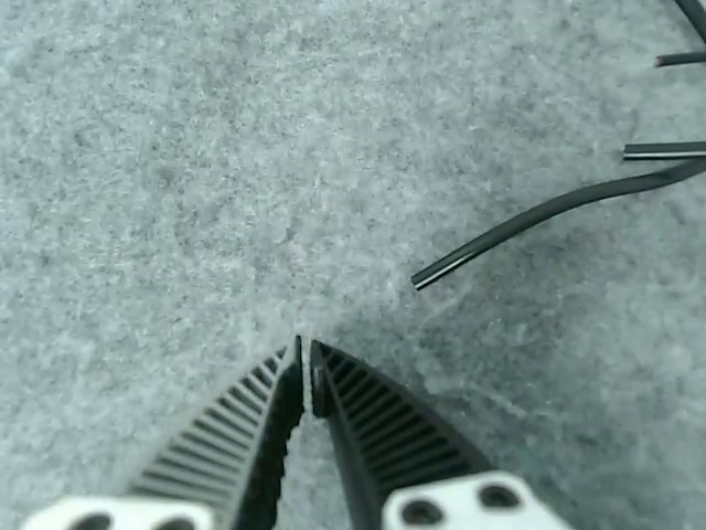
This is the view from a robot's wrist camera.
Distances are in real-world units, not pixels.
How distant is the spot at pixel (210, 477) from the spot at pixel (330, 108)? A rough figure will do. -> 0.13 m.
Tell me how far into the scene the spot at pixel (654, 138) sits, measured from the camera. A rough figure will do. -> 0.17 m.
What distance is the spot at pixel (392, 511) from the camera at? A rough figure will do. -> 0.07 m.
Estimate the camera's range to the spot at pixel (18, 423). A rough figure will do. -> 0.15 m.
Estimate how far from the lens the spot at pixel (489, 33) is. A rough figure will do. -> 0.19 m.
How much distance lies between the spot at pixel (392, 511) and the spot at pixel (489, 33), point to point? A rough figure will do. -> 0.17 m.
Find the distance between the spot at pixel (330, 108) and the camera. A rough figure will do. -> 0.18 m.
